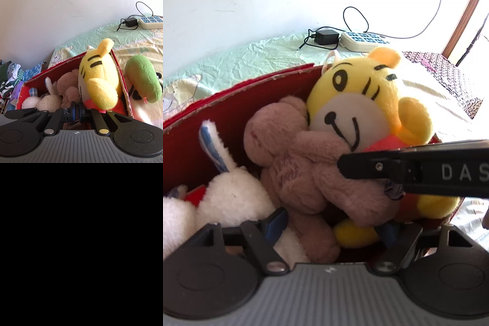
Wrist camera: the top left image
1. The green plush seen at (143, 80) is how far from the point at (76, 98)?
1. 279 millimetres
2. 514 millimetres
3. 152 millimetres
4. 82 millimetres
3.
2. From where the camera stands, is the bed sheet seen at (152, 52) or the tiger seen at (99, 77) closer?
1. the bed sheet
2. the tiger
2.
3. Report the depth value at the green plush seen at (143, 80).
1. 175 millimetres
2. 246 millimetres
1.
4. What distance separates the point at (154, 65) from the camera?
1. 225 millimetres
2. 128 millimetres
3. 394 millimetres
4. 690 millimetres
1.
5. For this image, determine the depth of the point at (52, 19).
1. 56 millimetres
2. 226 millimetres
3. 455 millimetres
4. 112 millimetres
3.
